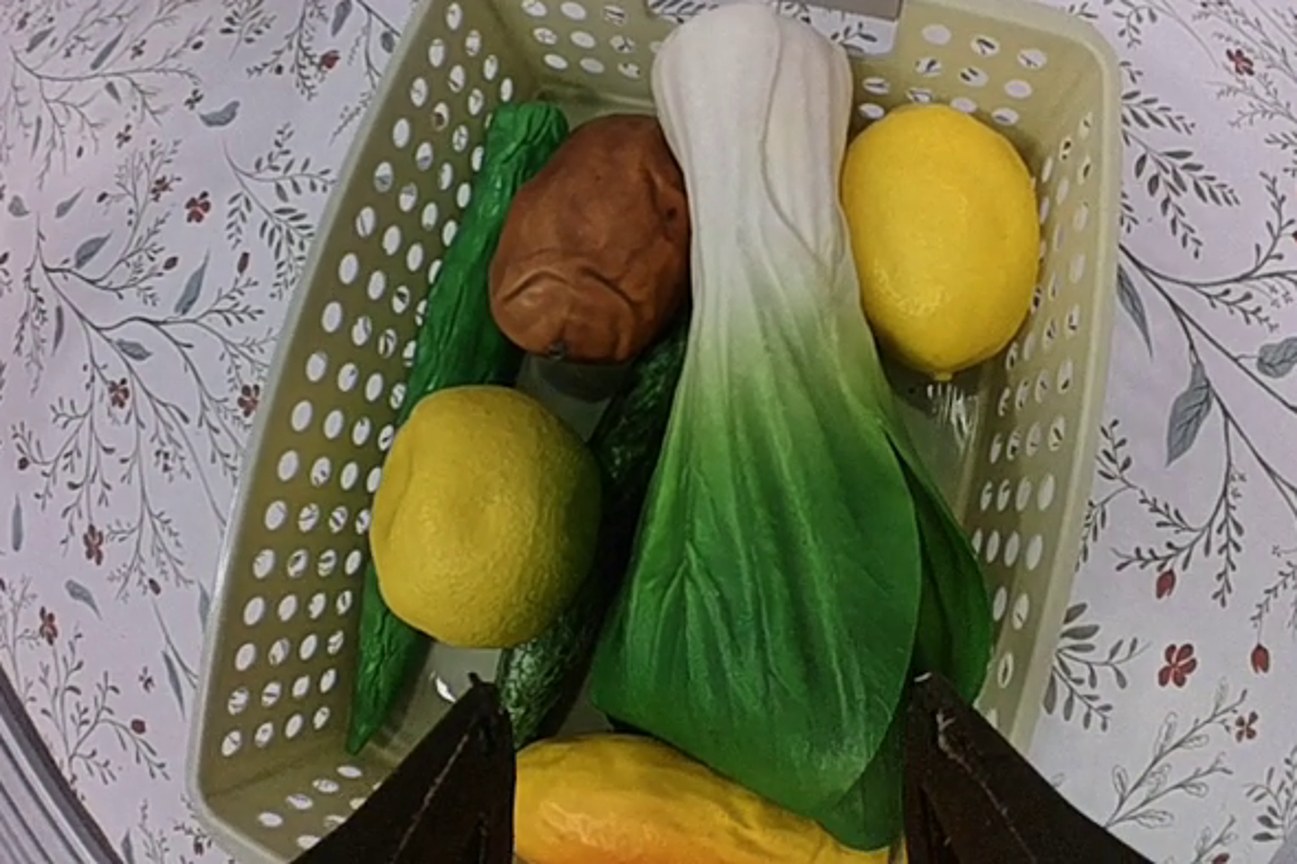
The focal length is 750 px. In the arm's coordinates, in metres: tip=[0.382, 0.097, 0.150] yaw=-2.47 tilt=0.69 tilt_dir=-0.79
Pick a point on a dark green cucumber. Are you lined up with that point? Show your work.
Dark green cucumber: pixel (460, 348)
Spot straight below the gripper: (735, 628)
Offset right in the picture ≈ -0.087 m
Offset up in the picture ≈ 0.080 m
Picture right, in the arm's axes = (cos(yaw), sin(yaw)) = (cos(-2.47), sin(-2.47)) = (-0.783, -0.622)
Picture up, in the arm's axes = (-sin(yaw), cos(yaw)) = (0.622, -0.783)
Move = offset right * picture right + offset up * picture up = -0.087 * (-0.783, -0.622) + 0.080 * (0.622, -0.783) = (0.118, -0.009) m
Goal = tip + move = (0.382, 0.097) + (0.118, -0.009) = (0.500, 0.088) m
Length of the move = sqrt(0.118^2 + (-0.009)^2) = 0.118 m
Lined up (within 0.02 m)? 0.118 >= 0.02, so no
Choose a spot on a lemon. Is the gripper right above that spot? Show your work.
Lemon: pixel (484, 524)
Spot straight below the gripper: (735, 628)
Offset right in the picture ≈ -0.059 m
Offset up in the picture ≈ 0.025 m
Picture right, in the arm's axes = (cos(yaw), sin(yaw)) = (cos(-2.47), sin(-2.47)) = (-0.783, -0.622)
Picture up, in the arm's axes = (-sin(yaw), cos(yaw)) = (0.622, -0.783)
Move = offset right * picture right + offset up * picture up = -0.059 * (-0.783, -0.622) + 0.025 * (0.622, -0.783) = (0.062, 0.017) m
Goal = tip + move = (0.382, 0.097) + (0.062, 0.017) = (0.444, 0.114) m
Length of the move = sqrt(0.062^2 + 0.017^2) = 0.064 m
Lined up (within 0.02 m)? 0.064 >= 0.02, so no
